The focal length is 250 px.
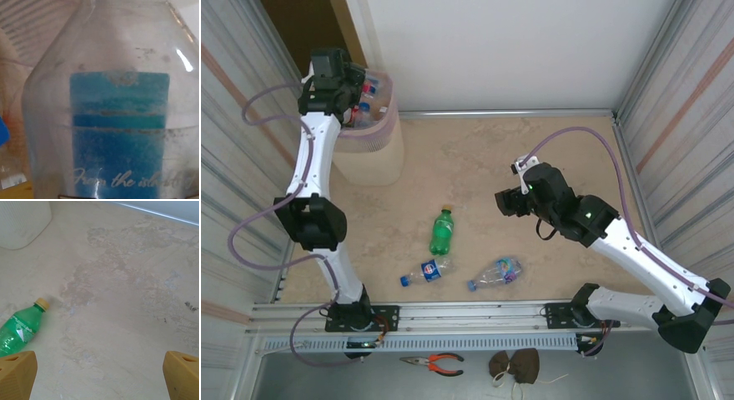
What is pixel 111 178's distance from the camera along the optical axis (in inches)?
2.01

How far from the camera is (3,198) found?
7.6 centimetres

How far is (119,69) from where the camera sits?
0.172 feet

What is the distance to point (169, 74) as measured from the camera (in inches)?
2.07

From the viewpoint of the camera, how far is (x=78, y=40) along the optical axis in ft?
0.20

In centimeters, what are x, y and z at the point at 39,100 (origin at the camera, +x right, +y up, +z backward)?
(-1.3, 0.0, -5.8)

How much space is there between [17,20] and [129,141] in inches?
7.53

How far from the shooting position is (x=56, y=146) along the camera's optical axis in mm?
55

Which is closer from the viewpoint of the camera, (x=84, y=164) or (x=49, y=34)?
(x=84, y=164)

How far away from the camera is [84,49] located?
58 mm

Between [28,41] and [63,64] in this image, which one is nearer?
[63,64]

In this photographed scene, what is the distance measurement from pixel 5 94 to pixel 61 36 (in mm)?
223

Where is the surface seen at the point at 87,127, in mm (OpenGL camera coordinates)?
(-2, -6, -51)

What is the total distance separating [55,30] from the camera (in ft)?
0.65

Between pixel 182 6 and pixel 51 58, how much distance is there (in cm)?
31.5

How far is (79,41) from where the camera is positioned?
0.06m

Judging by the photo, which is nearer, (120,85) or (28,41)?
(120,85)

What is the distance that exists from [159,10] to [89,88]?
2.7 centimetres

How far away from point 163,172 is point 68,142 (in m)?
0.02

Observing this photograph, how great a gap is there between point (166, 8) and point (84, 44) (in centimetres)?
2.3

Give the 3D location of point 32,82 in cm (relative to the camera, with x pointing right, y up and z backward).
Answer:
(-1.6, 0.4, -6.2)
